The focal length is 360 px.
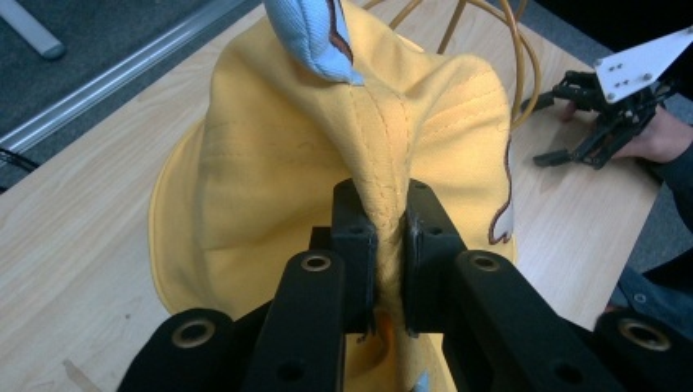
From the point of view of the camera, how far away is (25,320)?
342mm

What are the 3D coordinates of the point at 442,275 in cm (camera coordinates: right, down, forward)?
(2.2, 1.8, 8.1)

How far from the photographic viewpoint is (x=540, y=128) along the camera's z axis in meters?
0.49

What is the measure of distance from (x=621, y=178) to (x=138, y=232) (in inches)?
23.79

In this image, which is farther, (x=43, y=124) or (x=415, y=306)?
(x=43, y=124)

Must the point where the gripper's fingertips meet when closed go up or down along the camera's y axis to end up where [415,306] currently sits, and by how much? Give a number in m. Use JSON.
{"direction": "down", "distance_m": 0.018}

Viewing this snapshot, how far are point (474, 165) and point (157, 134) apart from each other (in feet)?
1.33

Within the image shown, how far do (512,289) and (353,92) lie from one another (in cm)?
5.9

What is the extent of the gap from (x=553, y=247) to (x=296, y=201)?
1.315 feet

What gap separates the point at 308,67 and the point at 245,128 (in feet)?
0.18

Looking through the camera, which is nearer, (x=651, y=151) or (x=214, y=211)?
(x=214, y=211)

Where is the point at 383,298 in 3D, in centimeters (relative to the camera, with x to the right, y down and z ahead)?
(0.9, 2.5, 8.8)

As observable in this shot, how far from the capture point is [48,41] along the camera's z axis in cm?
113.4

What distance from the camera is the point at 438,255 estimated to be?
80 mm

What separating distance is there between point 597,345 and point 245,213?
116mm

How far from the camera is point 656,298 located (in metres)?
0.45

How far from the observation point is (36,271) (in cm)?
35.8

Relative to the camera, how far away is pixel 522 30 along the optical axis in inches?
21.72

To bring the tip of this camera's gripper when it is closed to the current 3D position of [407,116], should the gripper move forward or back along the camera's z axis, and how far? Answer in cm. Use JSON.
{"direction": "back", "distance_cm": 1.8}

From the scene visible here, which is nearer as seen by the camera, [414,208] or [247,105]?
[414,208]

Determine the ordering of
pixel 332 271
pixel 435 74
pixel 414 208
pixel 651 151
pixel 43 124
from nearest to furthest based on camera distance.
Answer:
pixel 332 271, pixel 414 208, pixel 435 74, pixel 651 151, pixel 43 124

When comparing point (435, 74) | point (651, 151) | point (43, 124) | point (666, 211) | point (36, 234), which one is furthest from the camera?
point (666, 211)

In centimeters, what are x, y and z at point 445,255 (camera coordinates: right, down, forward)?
(2.2, 1.3, 8.0)

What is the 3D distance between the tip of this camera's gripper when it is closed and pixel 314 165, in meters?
0.03

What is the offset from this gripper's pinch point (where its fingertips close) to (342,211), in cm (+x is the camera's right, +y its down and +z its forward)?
(-1.1, -0.4, -2.3)

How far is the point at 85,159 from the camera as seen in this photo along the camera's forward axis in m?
0.41

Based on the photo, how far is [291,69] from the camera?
10.0 centimetres
